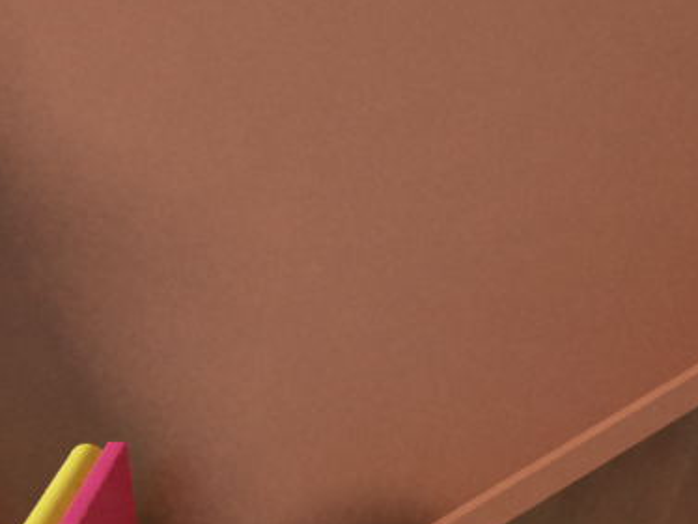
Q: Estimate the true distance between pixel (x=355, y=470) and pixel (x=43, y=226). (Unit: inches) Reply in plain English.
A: In the real scene, pixel (x=355, y=470) and pixel (x=43, y=226) are separated by 2.2 in, point to point.
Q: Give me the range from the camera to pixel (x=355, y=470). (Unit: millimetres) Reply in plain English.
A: From the lens, pixel (x=355, y=470) is about 117 mm away.
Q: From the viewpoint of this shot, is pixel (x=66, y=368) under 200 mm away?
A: yep
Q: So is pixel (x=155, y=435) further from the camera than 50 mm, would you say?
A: yep
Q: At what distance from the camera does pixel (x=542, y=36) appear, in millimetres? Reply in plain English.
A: Pixel (x=542, y=36) is at a depth of 132 mm.
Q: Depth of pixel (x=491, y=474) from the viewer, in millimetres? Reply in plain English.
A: The z-distance from the camera to pixel (x=491, y=474) is 116 mm.
